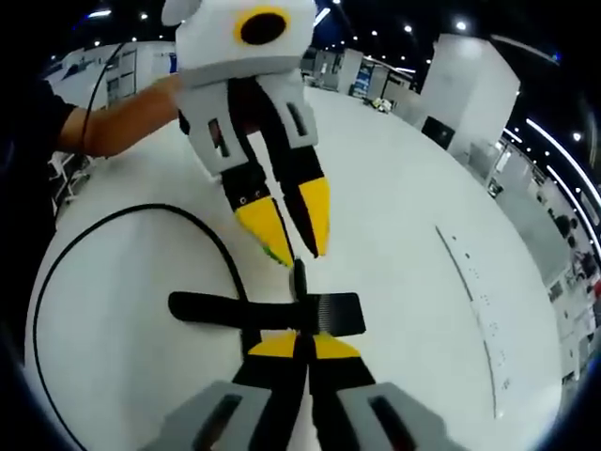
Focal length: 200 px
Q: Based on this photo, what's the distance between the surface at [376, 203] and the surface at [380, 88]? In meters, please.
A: The distance is about 6.723 meters.
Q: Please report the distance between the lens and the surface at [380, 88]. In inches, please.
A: It's about 178.4 inches away.
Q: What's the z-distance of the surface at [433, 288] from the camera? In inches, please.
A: I'd say 6.7 inches.
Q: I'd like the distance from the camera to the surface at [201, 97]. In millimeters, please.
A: That's 73 millimeters.
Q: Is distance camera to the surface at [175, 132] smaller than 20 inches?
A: yes
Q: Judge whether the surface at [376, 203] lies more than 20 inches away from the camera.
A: no
